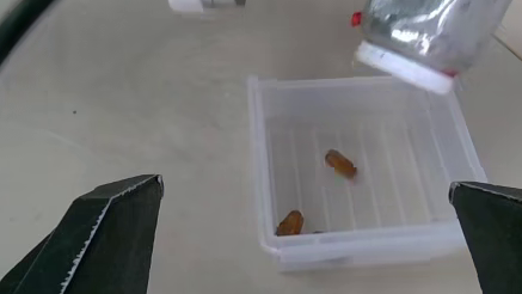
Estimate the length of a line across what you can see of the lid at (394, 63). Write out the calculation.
Physical size ≈ 3.8 cm
Endpoints: (359, 48), (451, 88)
Apparent size = √((451 - 359)² + (88 - 48)²) = 100 px
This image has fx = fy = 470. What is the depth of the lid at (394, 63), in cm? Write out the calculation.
Depth = focal length · physical size / apparent size = 470 · 3.8 / 100 = 17.9 cm
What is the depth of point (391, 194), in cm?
26.2
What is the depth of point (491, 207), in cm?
8.8
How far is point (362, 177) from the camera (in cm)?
26.7
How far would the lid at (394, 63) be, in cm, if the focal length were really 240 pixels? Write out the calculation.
Depth = focal length · physical size / apparent size = 240 · 3.8 / 100 = 9.1 cm
